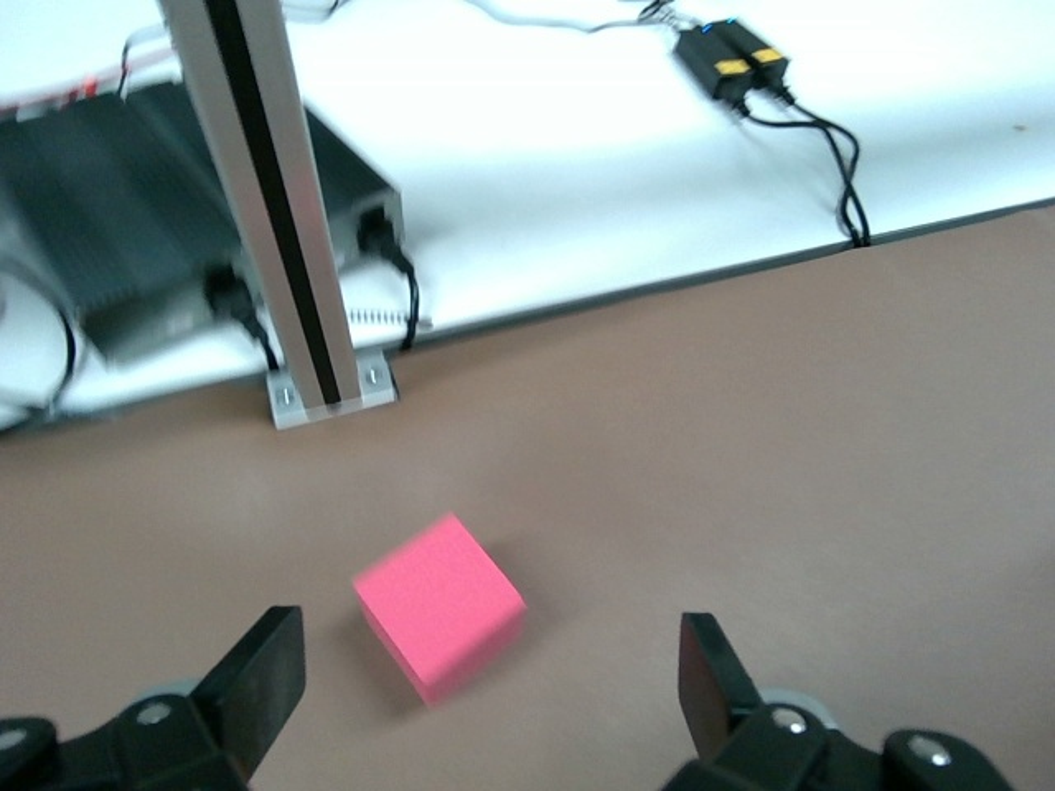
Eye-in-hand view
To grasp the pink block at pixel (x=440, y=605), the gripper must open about 6.4 cm.
